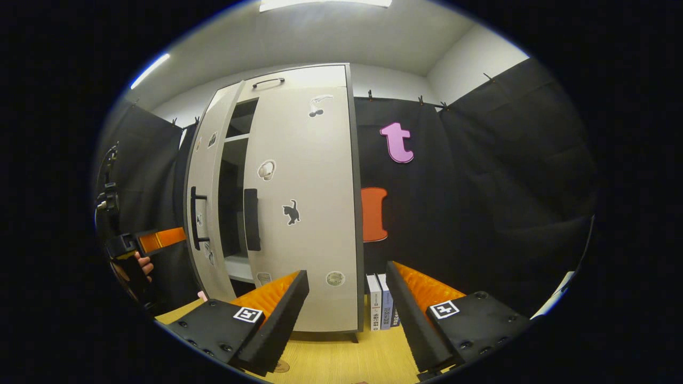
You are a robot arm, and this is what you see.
The actual distance between the cabinet at 320,214 and pixel 450,122 is close to 43.2 inches.
From the lens, the cabinet at 320,214 is about 13.8 inches away.
From where the picture was taken, pixel 389,228 is about 32.5 inches away.
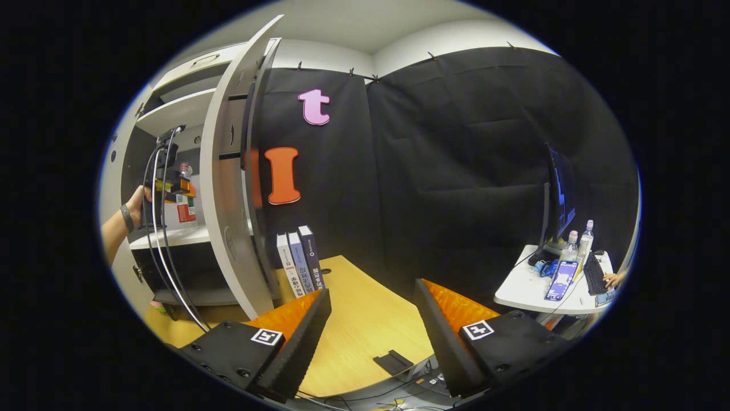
The actual distance between pixel 405,104 and pixel 410,323 is close to 45.6 inches.
From the lens, pixel 507,122 is about 20.6 inches away.
From where the picture was taken, the wooden table at 365,325 is about 17.2 inches away.
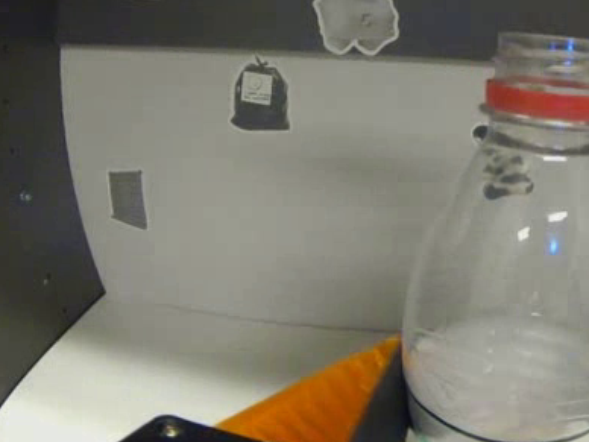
The actual distance between pixel 260,11 and the white cabinet shelf at 155,371 is close to 11.1 inches.
From the lens, the white cabinet shelf at 155,371 is about 13.1 inches away.
From where the picture was taken, pixel 210,301 is about 15.6 inches away.
